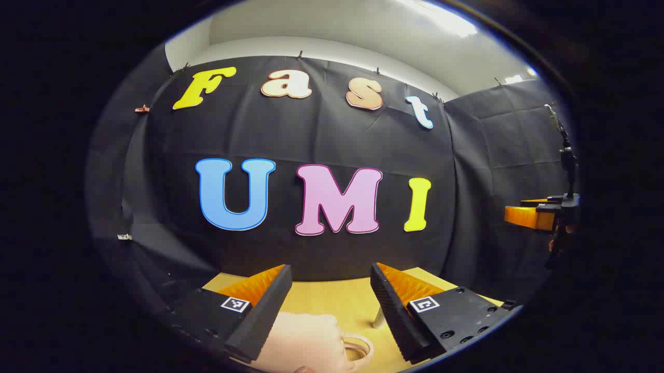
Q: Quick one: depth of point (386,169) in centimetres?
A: ~73.5 centimetres
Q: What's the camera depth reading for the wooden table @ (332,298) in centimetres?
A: ~51.7 centimetres
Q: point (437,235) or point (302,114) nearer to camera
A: point (302,114)
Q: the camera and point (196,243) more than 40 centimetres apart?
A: yes
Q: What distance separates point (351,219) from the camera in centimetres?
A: ~67.1 centimetres
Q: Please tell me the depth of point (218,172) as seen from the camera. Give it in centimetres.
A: ~56.8 centimetres
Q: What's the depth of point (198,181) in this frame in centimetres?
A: ~54.9 centimetres
